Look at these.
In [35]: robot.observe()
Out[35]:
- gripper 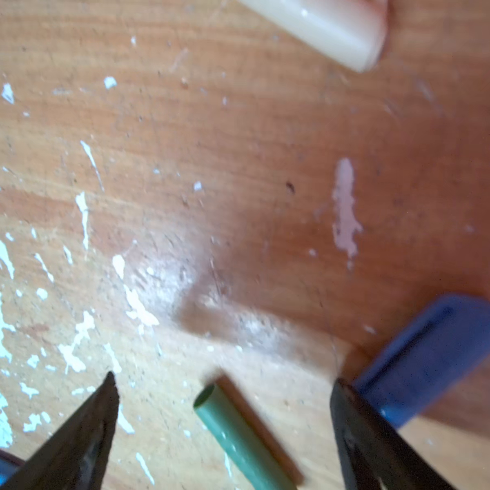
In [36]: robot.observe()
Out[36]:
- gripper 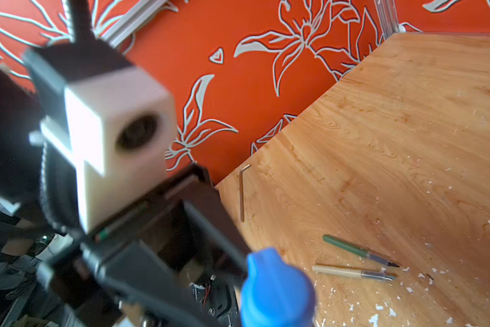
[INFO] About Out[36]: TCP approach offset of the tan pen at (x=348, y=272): 18.2 cm
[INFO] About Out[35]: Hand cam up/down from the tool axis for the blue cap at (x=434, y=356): Up
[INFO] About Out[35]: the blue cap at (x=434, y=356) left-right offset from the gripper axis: Right: 6.2 cm
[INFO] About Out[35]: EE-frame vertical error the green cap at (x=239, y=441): Down: 2.8 cm
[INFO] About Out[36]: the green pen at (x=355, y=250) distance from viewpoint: 36.1 cm
